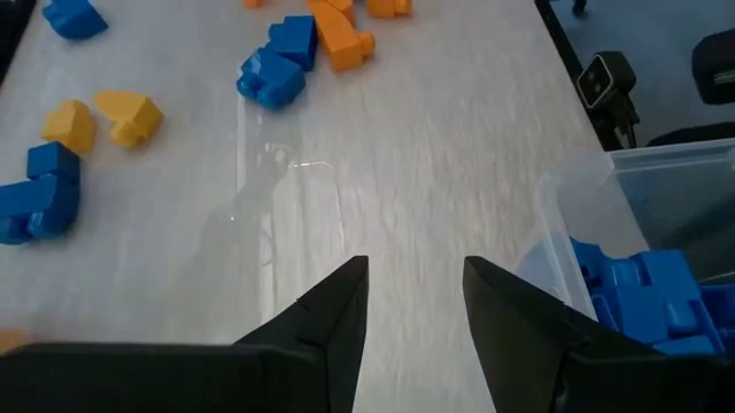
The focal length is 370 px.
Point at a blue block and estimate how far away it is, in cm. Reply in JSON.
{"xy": [292, 34], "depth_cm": 44.9}
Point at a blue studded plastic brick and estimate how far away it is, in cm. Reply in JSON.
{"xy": [72, 16], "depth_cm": 49.1}
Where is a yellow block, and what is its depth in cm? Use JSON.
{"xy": [70, 126], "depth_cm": 40.6}
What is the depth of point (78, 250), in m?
0.375
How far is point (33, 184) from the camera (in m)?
0.374
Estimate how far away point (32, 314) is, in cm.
34.8
